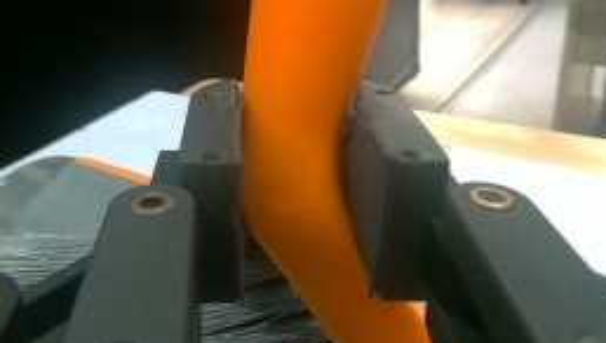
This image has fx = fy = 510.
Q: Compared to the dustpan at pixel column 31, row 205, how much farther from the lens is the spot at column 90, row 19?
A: 46.9 centimetres.
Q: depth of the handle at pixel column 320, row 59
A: 8.3 centimetres.
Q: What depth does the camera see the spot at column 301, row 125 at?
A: 8.9 centimetres.
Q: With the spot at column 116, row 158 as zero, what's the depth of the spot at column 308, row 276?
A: -42.7 centimetres.
